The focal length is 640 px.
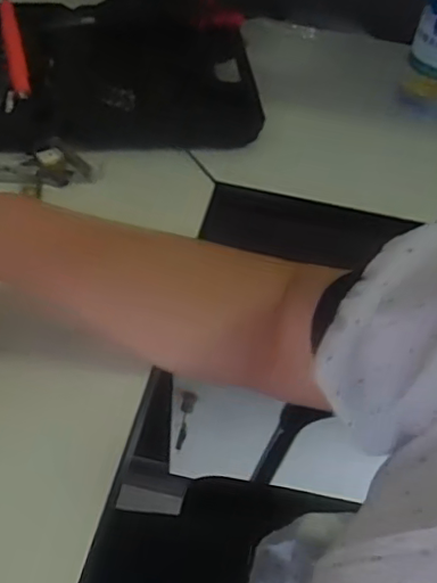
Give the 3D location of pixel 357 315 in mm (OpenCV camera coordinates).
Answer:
(73, 13, 335)

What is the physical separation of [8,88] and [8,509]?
36.2 centimetres

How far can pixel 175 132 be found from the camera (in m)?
0.565

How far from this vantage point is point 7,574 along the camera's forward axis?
0.398m

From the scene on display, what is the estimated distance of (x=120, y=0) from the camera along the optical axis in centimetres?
63.4

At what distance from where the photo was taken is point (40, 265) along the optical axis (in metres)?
0.355

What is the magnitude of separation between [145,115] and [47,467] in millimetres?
324

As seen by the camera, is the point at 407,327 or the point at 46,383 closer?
the point at 407,327

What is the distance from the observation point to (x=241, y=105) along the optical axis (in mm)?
569

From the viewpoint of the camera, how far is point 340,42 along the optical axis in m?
0.677

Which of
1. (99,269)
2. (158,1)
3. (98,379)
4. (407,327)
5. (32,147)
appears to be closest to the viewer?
(407,327)

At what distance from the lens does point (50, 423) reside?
41.1 cm

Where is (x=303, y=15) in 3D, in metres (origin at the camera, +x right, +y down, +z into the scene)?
(0.094, -0.307, 0.709)

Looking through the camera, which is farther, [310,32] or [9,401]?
[310,32]

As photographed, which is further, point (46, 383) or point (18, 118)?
point (18, 118)

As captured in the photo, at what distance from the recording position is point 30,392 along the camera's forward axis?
1.332 feet

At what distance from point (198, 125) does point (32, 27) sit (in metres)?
0.203

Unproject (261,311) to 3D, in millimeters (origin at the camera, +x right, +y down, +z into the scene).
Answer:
(26, 12, 395)

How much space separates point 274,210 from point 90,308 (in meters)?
0.224

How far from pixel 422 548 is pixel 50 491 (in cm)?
24.4

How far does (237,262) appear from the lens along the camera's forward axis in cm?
41.4

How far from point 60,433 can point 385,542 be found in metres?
0.219

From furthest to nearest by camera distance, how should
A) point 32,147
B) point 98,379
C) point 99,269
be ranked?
1. point 32,147
2. point 98,379
3. point 99,269
